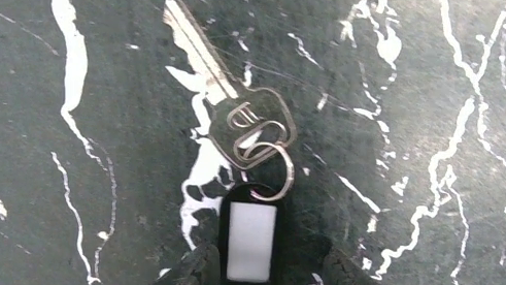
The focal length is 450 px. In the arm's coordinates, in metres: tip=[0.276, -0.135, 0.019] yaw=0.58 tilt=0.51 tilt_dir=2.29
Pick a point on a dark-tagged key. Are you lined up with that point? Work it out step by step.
Dark-tagged key: at (249, 240)
Going straight down, the gripper lands at: (269, 252)
Offset right in the image ~ -0.007 m
Offset up in the image ~ 0.004 m
Image right, in the arm's axes = (cos(yaw), sin(yaw)) = (cos(0.58), sin(0.58)) = (0.836, 0.548)
Image up, in the arm's axes = (-sin(yaw), cos(yaw)) = (-0.548, 0.836)
Move = offset right * image right + offset up * image up = -0.007 * (0.836, 0.548) + 0.004 * (-0.548, 0.836) = (-0.008, 0.000) m
New position = tip + move = (0.276, -0.135) + (-0.008, 0.000) = (0.268, -0.135) m
Length of the move = sqrt((-0.008)**2 + 0.000**2) = 0.008 m
Lined up (within 0.02 m)? 0.008 < 0.02, so yes
